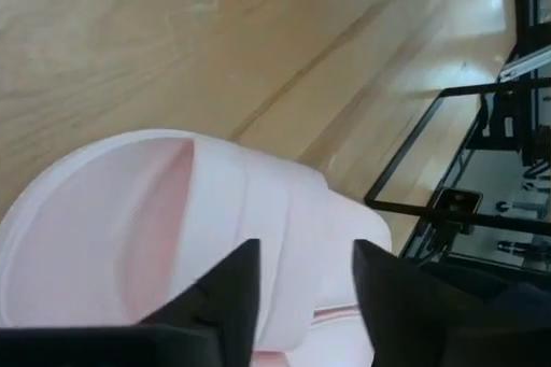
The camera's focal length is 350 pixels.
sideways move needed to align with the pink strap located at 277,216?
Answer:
1.1 centimetres left
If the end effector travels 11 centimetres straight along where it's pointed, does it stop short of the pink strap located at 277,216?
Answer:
no
